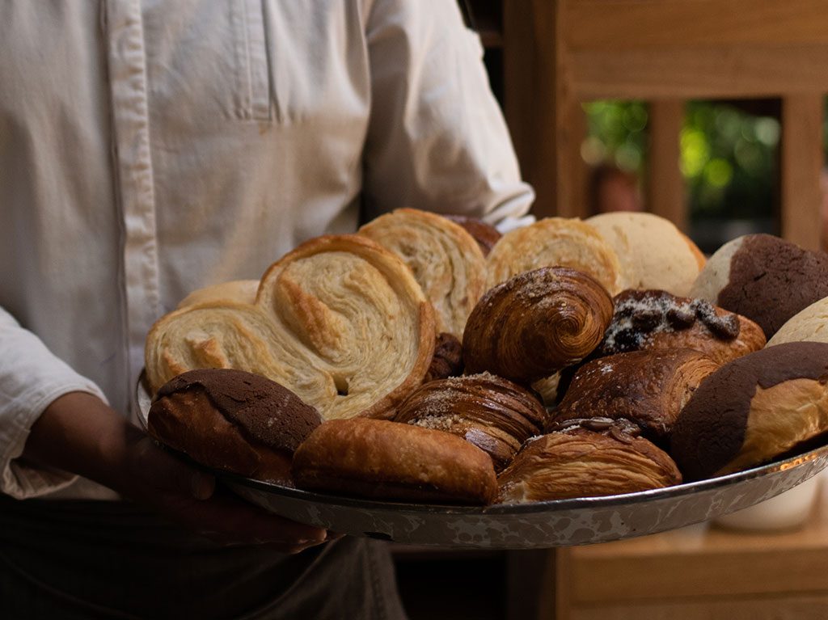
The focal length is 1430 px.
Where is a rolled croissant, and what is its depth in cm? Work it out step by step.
Location: (536, 323)
Endpoints: (462, 355), (609, 294)
Apparent span = sqrt((609 - 462)^2 + (355 - 294)^2) = 159 px
Physical span: about 7.1 cm
Distance from the camera = focal length * physical span / apparent span = 1430 * 7.1 / 159 = 63.9 cm
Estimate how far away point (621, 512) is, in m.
0.55
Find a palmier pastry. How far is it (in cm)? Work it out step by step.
Location: (312, 330)
Endpoints: (148, 342), (432, 322)
Apparent span = sqrt((432 - 148)^2 + (342 - 322)^2) = 285 px
Physical span: about 13.8 cm
Distance from the camera = focal length * physical span / apparent span = 1430 * 13.8 / 285 = 69.2 cm
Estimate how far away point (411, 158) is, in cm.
85.5
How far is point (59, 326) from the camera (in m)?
0.79
